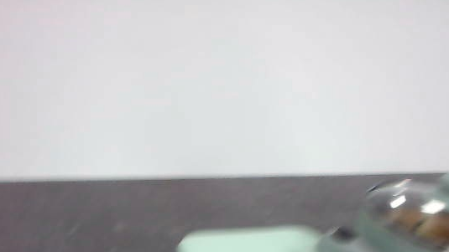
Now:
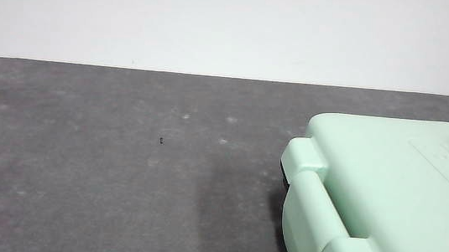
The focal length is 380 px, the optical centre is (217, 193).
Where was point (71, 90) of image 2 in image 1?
out of view
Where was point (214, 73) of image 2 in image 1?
[101, 177]
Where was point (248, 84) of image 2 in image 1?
[135, 186]
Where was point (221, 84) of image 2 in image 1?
[108, 189]
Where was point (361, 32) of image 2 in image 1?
[227, 134]
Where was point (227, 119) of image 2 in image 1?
[115, 228]
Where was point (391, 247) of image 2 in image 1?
out of view
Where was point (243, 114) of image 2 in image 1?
[130, 220]
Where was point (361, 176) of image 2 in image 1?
out of view
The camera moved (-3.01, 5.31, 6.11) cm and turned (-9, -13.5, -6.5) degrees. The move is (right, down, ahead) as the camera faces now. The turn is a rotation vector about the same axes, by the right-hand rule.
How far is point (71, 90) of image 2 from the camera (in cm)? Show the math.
Match in image 1: out of view, so can't triangulate
Depth ≈ 55.8 cm
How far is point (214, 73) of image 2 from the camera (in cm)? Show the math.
Match in image 1: (101, 177)
Lens distortion: small
Corrected for the turn = (101, 177) rotated by (9, 13.5, 6.5) degrees = (198, 110)
Parallax in y = 110 - 73 = 37 px
Pixels from centre = 110 - 193 = -83 px
Depth = (focal length × move down - pixels from centre × move ahead) / parallax = (380 × 5.31 - (-83) × 6.11) / 37 = (2017.8 - (-507.13)) / 37 = 2524.93 / 37 = 68.2 cm
